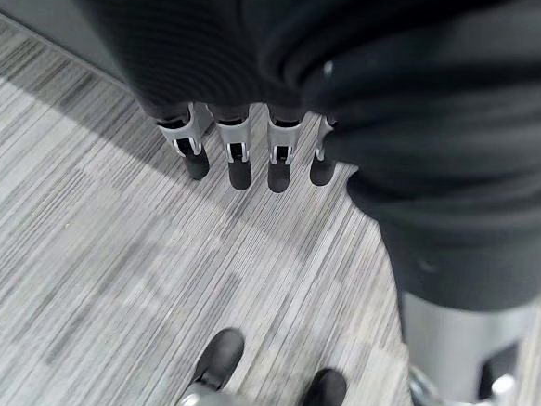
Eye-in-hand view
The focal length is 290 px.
<question>What depth would a depth sensor at the camera report for the spot at pixel (106, 309)?</question>
<answer>It's 546mm away.</answer>
<question>What's the range from the camera to the spot at pixel (271, 391)?</question>
<answer>Maybe 549mm.</answer>
<question>Looking at this photo, what's the depth of the spot at pixel (204, 63)?</question>
<answer>Roughly 68mm.</answer>
<question>What's the camera's distance to the spot at pixel (275, 145)?</question>
<answer>181mm, roughly.</answer>
<question>From the camera, how far is the spot at pixel (113, 115)?</question>
<answer>The depth is 681mm.</answer>
<question>I'd like to know the distance between the spot at pixel (122, 392) and the spot at pixel (204, 63).</question>
<answer>Best guess: 639mm.</answer>
<question>distance from camera to the spot at pixel (134, 267)?</question>
<answer>Somewhere near 579mm.</answer>
<question>Range to the spot at pixel (122, 392)?</question>
<answer>It's 511mm away.</answer>
